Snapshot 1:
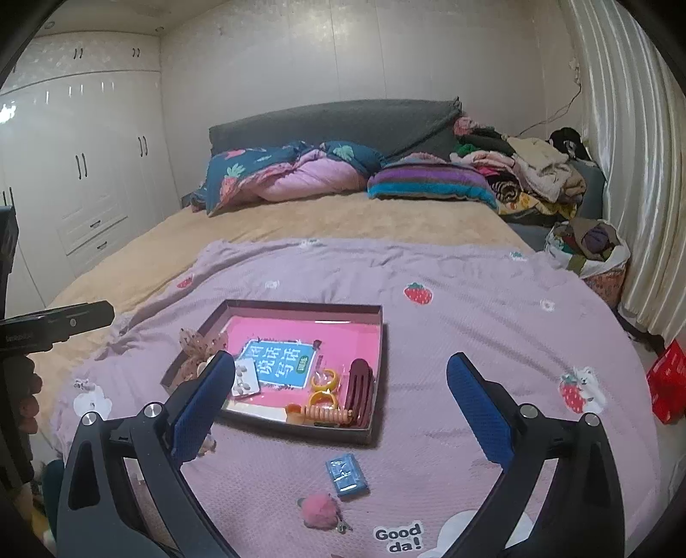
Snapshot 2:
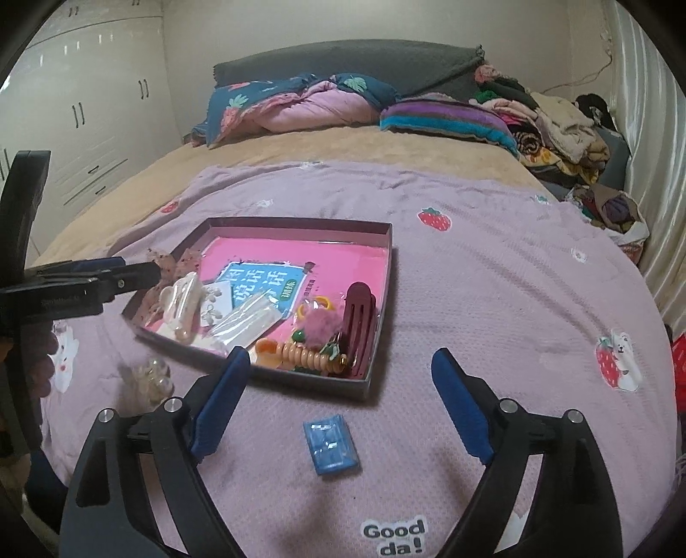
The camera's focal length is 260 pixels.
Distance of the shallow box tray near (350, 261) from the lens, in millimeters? The camera is 344 millimetres from the shallow box tray near (350, 261).
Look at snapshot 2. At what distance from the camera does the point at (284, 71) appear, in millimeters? I'd say 1537 millimetres.
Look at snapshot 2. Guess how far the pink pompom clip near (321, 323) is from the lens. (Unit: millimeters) 215 millimetres.
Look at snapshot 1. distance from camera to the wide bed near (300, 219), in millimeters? About 1031 millimetres.
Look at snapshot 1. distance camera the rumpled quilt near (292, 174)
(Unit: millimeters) It's roughly 1297 millimetres from the lens.
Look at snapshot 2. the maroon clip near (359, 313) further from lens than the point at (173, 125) No.
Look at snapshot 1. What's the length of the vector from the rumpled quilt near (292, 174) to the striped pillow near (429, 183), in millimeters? The distance is about 701 millimetres.
